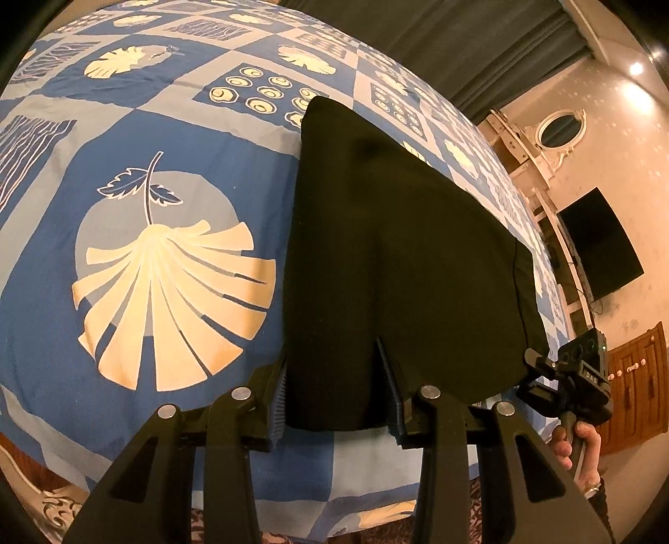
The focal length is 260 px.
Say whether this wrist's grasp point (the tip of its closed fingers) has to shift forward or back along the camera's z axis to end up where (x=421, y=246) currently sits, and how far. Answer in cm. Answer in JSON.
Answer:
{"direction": "forward", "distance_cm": 3.0}

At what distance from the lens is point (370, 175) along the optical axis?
167mm

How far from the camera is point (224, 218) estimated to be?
15.2cm

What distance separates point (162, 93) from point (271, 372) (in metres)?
0.282

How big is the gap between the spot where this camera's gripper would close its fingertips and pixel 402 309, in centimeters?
4.1

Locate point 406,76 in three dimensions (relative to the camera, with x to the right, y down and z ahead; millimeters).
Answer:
(329, -949, 876)

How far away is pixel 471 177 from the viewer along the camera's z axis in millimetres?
533

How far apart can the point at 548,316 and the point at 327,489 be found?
67.5 cm

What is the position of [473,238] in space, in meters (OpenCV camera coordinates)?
(0.124, -0.039, 0.206)

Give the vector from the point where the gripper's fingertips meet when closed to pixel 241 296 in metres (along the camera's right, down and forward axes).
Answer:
(-0.052, -0.027, 0.009)

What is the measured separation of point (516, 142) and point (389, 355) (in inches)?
116.76

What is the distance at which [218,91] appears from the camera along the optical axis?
20.4cm

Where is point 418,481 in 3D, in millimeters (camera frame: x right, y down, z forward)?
(62, 147, 142)

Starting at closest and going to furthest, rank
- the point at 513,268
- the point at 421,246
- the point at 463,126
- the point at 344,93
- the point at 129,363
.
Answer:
the point at 129,363 < the point at 421,246 < the point at 513,268 < the point at 344,93 < the point at 463,126

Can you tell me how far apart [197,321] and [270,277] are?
0.053 metres

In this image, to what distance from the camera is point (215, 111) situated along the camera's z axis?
0.189 metres

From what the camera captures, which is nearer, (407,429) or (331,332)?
(407,429)

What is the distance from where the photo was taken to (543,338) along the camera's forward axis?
213 millimetres

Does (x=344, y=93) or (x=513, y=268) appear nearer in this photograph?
(x=513, y=268)

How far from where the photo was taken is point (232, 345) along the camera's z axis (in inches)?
4.92

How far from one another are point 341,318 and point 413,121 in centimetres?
56.3

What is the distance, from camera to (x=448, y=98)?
2.358 m

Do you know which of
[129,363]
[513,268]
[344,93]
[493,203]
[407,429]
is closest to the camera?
[407,429]

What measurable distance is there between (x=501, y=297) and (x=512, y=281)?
50mm

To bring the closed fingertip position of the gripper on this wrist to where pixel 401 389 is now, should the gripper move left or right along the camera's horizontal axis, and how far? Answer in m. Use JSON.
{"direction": "right", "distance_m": 0.023}

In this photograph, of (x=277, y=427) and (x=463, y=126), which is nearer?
(x=277, y=427)

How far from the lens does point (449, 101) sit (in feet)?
7.843
